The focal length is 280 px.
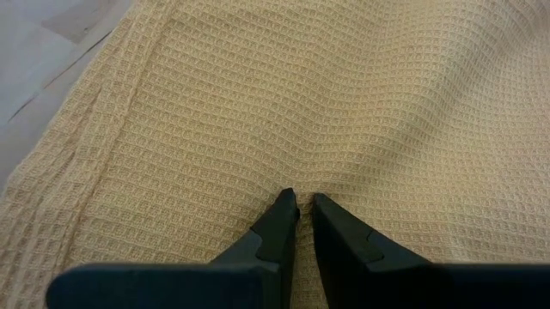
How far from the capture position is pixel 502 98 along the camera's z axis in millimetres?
136

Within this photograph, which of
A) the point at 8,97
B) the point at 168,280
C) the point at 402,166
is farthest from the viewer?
the point at 402,166

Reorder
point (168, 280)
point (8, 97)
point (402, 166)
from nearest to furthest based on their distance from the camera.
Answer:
point (168, 280) → point (8, 97) → point (402, 166)

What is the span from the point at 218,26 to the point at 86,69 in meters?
0.05

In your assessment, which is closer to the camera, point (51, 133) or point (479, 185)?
point (51, 133)

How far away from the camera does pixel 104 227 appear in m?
0.09

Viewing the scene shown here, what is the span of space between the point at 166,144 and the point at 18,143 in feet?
0.14

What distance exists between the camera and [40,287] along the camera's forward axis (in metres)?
0.08

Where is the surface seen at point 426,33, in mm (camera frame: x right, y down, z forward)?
(66, -55, 122)

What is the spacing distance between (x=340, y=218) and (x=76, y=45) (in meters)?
0.10

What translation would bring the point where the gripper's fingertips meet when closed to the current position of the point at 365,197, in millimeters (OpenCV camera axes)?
(25, -3, 0)

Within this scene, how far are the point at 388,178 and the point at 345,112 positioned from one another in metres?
0.03

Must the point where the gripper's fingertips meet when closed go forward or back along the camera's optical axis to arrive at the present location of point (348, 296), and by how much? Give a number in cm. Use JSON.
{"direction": "back", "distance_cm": 4.3}

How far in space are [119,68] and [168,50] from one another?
0.02 metres

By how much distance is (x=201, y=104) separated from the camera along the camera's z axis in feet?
0.33

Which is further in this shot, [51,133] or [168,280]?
[51,133]

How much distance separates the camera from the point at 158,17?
0.321ft

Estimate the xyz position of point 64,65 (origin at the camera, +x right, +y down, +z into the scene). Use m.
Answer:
(-0.070, -0.030, 0.090)

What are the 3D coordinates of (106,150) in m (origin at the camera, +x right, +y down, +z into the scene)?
(-0.055, -0.002, 0.089)

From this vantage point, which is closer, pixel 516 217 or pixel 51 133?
pixel 51 133

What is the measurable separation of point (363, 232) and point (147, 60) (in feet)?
0.29

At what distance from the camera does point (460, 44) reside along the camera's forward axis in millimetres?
123

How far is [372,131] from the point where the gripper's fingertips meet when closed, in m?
0.04

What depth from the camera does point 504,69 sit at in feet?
0.45

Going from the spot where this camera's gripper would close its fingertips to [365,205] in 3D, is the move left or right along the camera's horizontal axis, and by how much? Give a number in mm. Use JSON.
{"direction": "right", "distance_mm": 25}

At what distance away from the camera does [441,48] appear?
121mm

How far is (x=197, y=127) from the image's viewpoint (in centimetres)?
9.9
